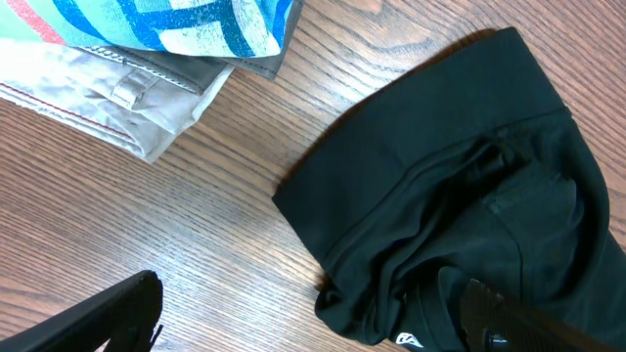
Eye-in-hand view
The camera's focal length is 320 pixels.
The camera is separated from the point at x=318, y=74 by 20.1 centimeters.
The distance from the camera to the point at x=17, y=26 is 11.9 centimeters.
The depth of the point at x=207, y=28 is 11.3 centimeters.
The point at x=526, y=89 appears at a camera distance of 19.8 centimeters.
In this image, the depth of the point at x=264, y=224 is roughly 22.3 centimeters.
